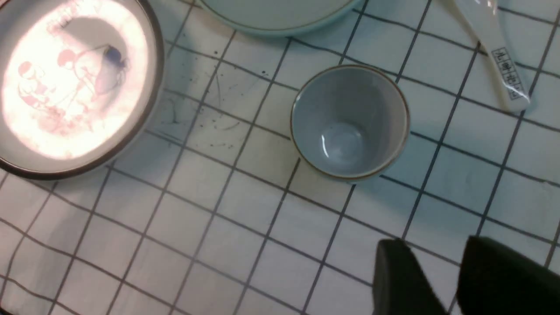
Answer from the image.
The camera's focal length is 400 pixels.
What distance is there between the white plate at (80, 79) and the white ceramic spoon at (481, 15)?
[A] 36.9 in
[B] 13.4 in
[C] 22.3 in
[B]
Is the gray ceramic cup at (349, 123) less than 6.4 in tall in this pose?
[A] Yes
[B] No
[A]
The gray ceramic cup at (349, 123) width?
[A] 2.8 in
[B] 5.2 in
[A]
